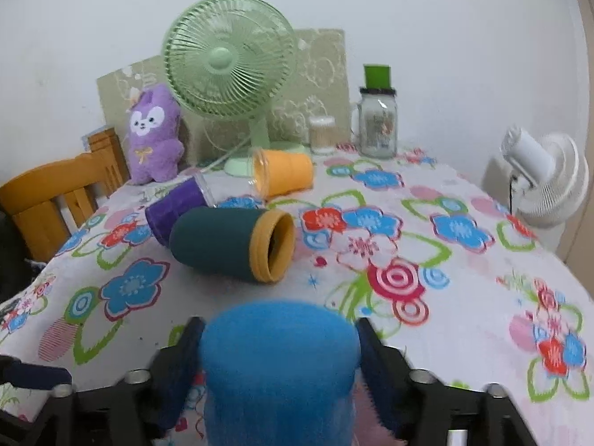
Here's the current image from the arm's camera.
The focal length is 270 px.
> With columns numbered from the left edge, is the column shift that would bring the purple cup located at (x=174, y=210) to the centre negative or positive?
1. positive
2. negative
1
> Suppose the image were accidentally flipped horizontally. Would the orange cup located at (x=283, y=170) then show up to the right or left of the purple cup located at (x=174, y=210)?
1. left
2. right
1
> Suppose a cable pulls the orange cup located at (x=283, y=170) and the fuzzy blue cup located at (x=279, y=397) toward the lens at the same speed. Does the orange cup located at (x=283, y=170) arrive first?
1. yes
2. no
2
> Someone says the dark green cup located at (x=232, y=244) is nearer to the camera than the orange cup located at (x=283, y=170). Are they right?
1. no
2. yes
2
